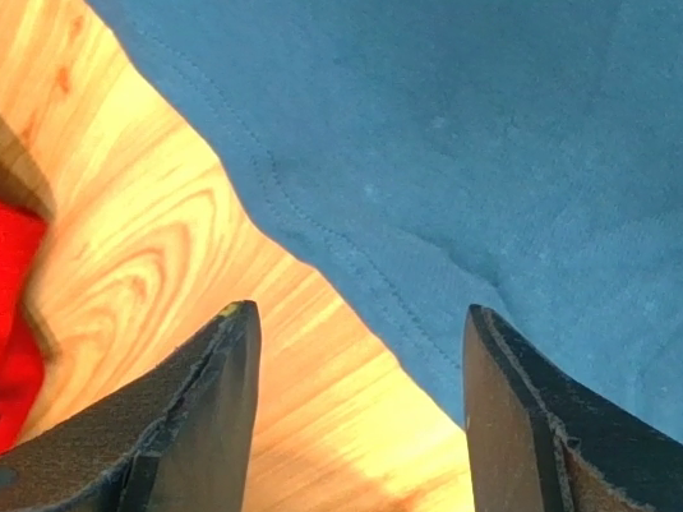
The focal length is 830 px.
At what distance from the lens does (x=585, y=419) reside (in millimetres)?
93

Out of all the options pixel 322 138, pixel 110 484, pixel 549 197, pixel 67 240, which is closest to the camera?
pixel 110 484

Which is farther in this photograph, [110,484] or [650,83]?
[650,83]

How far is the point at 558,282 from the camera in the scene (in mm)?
234

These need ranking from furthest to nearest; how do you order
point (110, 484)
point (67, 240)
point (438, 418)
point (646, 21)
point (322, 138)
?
point (67, 240), point (438, 418), point (322, 138), point (646, 21), point (110, 484)

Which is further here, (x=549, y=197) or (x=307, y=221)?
(x=307, y=221)

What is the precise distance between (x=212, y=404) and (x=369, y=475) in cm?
20.7

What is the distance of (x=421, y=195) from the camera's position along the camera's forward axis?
0.242 meters

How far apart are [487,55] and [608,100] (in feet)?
0.109

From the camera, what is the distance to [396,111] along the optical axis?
23.4 centimetres

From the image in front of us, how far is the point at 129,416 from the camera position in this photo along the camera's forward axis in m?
0.094

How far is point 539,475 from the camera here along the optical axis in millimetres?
83

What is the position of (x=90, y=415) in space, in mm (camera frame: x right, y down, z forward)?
(-28, 18, 95)

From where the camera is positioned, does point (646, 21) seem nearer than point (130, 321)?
Yes

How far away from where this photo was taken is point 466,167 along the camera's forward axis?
9.12 inches

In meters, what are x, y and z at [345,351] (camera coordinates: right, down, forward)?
(0.002, 0.032, 0.279)

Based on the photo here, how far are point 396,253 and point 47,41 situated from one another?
0.138m

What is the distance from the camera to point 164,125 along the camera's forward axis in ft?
0.894

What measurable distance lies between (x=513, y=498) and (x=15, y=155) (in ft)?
0.858

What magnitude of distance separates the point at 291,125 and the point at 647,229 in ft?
0.351

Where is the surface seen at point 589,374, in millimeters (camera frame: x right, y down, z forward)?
(72, 35, 241)

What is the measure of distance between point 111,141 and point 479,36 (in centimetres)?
13.6

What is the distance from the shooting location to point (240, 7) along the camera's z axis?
0.242 m
